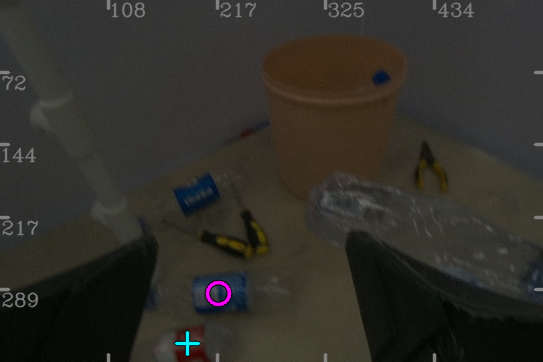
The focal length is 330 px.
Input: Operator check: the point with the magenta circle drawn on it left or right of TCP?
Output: left
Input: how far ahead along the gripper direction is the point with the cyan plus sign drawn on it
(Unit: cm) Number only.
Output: 3.7
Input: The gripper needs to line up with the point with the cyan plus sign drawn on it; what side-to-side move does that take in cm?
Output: left by 9.8
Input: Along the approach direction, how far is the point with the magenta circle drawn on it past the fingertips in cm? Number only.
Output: 10.7
